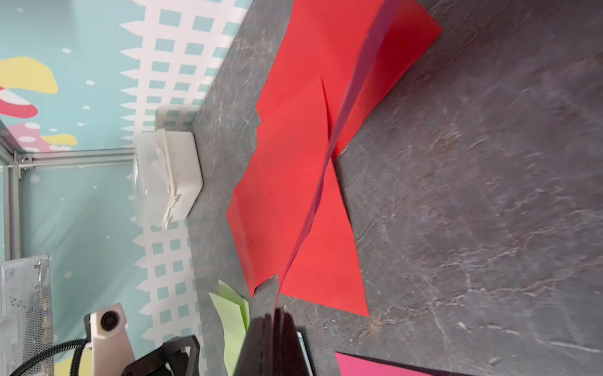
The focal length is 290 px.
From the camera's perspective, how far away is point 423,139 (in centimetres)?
20.3

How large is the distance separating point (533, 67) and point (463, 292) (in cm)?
12.3

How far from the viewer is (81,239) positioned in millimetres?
718

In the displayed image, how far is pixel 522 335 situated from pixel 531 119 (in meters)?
0.106

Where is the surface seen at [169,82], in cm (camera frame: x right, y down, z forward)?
(-27.4, -20.3, 55.7)

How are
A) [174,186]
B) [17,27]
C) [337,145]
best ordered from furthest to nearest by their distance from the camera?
[174,186] > [17,27] > [337,145]

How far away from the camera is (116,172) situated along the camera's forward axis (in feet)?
2.618

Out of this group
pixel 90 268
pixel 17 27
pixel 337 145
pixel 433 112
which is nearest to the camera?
pixel 433 112

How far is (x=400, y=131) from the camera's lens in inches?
8.48

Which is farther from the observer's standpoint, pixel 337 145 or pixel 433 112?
pixel 337 145

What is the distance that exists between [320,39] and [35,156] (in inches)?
32.51

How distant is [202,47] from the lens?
1.597 ft

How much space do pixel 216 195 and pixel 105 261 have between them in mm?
436

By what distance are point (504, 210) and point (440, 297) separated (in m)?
0.070

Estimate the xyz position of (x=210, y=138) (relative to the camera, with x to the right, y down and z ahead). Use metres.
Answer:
(-0.191, -0.096, 0.572)

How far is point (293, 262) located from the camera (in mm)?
352

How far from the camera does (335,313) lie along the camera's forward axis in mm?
300

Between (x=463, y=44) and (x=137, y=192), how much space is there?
0.689 metres

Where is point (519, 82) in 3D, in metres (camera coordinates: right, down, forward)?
(0.108, -0.050, 0.158)

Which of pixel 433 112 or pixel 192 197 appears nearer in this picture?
pixel 433 112

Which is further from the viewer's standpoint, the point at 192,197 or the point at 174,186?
the point at 192,197

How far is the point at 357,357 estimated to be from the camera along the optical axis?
0.280m

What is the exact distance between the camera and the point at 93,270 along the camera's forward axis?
0.719 meters
